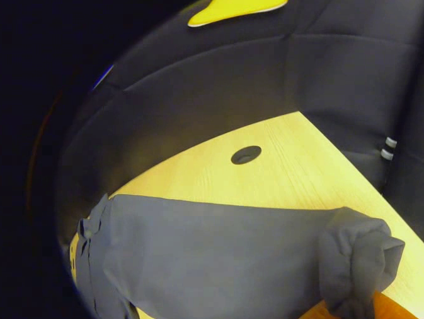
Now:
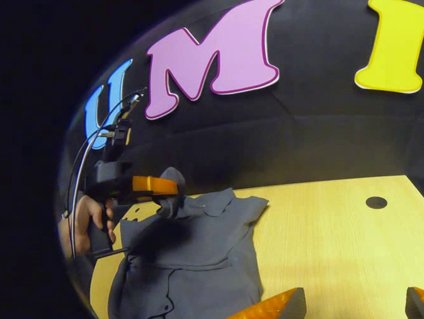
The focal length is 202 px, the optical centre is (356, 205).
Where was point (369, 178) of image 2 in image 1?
[248, 126]
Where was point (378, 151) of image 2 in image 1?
[244, 87]
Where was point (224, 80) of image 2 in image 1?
out of view
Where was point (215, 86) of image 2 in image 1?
out of view
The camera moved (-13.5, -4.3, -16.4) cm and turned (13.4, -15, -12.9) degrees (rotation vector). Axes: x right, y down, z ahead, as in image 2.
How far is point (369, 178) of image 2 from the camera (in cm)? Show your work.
Same point in image 1: (248, 126)
Lens distortion: too large to triangulate
Depth ≈ 61.4 cm
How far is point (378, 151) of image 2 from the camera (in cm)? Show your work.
Same point in image 1: (244, 87)
Lens distortion: too large to triangulate
Depth ≈ 53.9 cm
